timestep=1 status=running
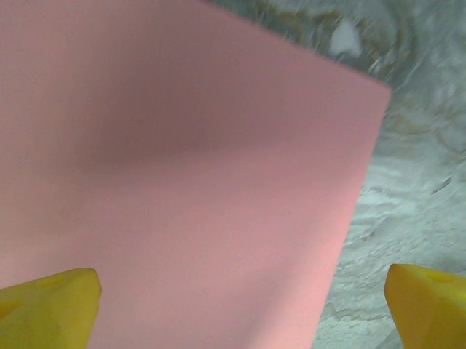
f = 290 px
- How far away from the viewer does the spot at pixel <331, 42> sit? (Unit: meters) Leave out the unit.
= 0.146
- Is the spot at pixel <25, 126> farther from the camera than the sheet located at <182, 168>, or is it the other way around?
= sheet located at <182, 168>
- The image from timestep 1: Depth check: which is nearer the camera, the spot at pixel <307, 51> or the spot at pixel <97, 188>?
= spot at pixel <97, 188>
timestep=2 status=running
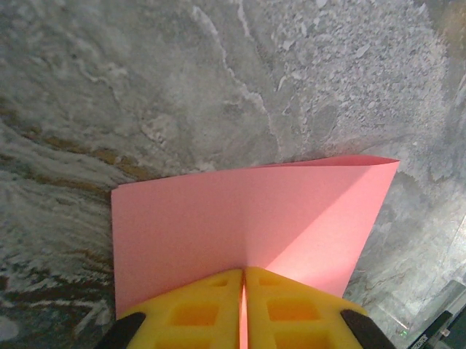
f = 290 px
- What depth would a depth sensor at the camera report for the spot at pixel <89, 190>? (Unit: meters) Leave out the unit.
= 0.054
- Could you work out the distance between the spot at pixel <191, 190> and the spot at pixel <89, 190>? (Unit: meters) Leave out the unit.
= 0.022
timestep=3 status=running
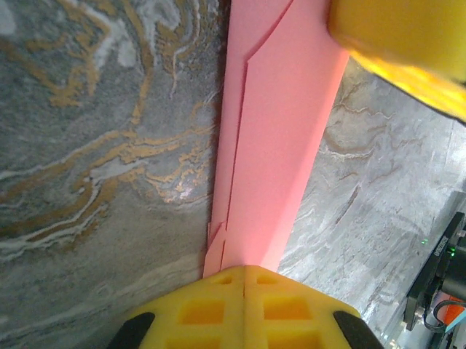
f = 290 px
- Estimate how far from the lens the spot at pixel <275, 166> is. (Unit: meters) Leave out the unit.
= 0.089
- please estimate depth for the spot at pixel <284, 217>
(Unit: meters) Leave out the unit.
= 0.100
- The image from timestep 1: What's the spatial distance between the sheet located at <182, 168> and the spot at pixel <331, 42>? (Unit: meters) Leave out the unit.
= 0.099
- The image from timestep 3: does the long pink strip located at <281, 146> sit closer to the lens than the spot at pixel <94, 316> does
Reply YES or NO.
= NO
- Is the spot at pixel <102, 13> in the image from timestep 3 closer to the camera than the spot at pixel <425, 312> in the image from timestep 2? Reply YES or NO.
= YES
